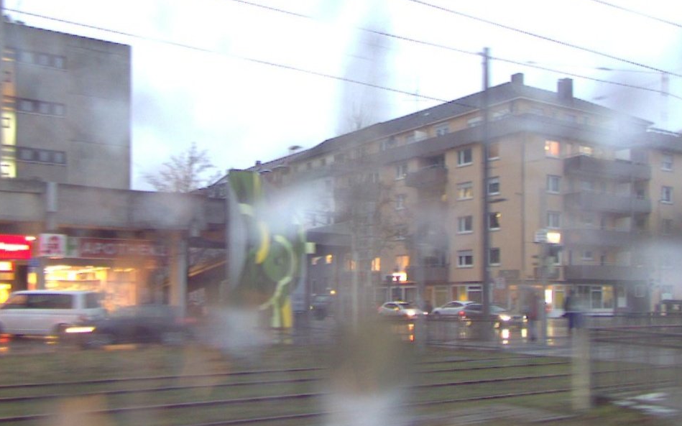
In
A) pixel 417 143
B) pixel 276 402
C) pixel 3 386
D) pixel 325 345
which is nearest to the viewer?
pixel 276 402

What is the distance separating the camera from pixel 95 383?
10083 mm

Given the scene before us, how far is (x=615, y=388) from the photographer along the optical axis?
9522mm

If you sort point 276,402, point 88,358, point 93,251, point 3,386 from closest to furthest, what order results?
point 276,402, point 3,386, point 88,358, point 93,251

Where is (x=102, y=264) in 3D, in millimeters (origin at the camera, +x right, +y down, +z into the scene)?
(-13934, 2838, 39952)

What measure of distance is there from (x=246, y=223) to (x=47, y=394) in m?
29.4

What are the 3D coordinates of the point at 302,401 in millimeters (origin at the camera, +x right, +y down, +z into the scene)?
(-500, 2357, 9019)

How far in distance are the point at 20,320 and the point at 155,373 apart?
1710 centimetres

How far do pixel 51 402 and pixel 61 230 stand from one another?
24865 mm

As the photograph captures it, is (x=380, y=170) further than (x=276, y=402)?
Yes

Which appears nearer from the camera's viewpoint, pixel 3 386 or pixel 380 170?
pixel 3 386

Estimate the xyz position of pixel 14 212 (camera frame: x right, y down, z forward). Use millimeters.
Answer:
(-14751, -98, 30553)

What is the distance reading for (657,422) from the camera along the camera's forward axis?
7.77 m

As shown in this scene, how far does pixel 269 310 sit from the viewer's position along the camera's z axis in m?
38.8

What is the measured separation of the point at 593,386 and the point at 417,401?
231 cm

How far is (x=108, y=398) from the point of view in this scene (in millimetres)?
8882

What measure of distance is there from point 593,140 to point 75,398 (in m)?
60.1

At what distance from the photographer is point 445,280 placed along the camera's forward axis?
6285 cm

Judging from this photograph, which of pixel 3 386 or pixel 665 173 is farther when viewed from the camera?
pixel 665 173

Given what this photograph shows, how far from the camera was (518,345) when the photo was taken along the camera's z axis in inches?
733

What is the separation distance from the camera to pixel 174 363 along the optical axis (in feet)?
43.1

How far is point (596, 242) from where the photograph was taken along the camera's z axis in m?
62.5

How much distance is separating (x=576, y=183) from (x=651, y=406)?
180 ft
